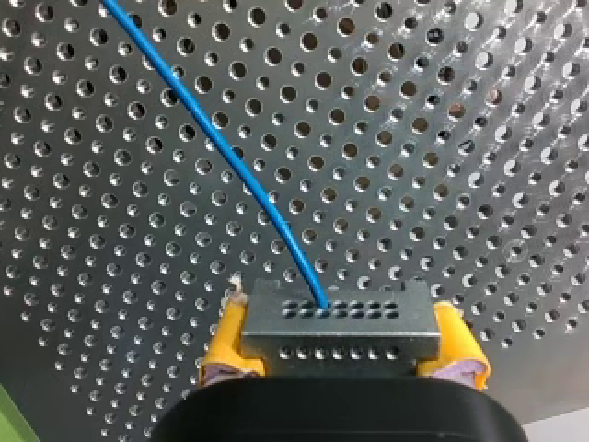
In the comparison between the spot at (x=273, y=133) and the spot at (x=131, y=328), the closer to the camera is the spot at (x=273, y=133).
The distance from the camera to the spot at (x=245, y=214) is thirty-two centimetres.
Taking depth into account, the spot at (x=131, y=328) and the spot at (x=245, y=214) are eleven centimetres apart.
The Euclidean distance from the spot at (x=586, y=227) to the spot at (x=273, y=133) measures nineteen centimetres.
The range from the camera to the spot at (x=245, y=209) is thirty-three centimetres.
The estimated depth of the spot at (x=284, y=150) from the camera is thirty-one centimetres.
From the look of it, the spot at (x=315, y=81) is twenty-nine centimetres from the camera.
